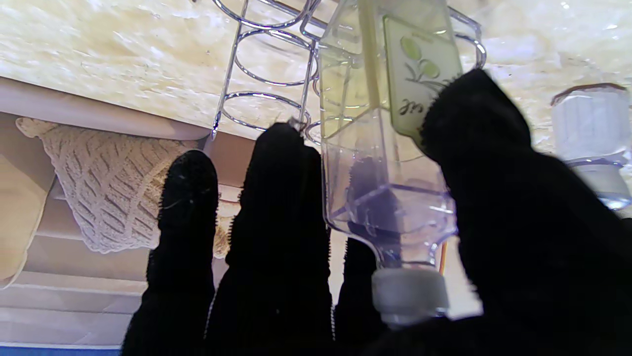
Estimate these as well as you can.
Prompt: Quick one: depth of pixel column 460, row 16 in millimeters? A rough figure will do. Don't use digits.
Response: one hundred sixty-five millimetres

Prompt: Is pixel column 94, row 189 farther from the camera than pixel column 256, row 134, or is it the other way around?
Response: pixel column 256, row 134

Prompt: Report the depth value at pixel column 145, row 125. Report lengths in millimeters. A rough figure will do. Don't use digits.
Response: four hundred thirteen millimetres

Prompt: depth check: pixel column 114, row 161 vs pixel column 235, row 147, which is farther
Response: pixel column 235, row 147

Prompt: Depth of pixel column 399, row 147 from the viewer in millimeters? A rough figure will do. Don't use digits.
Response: eighty-seven millimetres

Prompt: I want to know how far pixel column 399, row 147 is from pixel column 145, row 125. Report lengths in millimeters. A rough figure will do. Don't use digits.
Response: four hundred thirty-one millimetres

